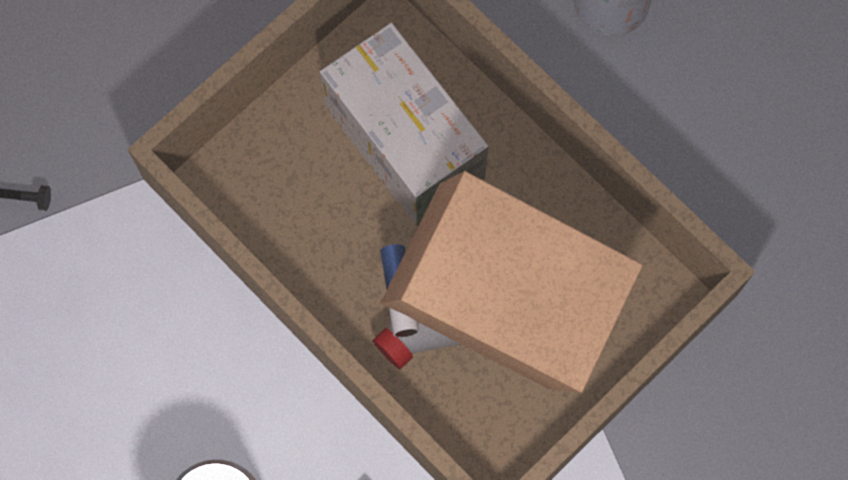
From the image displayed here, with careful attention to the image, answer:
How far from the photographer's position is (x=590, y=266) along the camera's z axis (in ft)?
3.737

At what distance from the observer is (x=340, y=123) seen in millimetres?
1307

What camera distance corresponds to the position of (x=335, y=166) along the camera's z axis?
130.9 centimetres

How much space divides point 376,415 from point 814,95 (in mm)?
425

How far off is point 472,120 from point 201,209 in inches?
9.04

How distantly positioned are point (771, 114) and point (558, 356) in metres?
0.317

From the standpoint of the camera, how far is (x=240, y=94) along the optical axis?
129.1 cm

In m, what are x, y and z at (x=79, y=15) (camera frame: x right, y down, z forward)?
(-0.273, -0.178, 1.349)

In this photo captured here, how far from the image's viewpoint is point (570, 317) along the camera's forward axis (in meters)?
1.134

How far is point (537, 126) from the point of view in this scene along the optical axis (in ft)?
4.321

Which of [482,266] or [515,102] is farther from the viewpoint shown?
[515,102]

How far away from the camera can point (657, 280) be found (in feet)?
4.213

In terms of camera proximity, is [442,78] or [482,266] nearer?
[482,266]

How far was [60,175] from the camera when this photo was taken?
1313 millimetres

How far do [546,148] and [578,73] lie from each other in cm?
6.9

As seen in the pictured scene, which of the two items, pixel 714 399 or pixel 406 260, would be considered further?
pixel 714 399

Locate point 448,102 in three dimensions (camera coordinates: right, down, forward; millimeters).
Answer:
(18, -100, 1238)
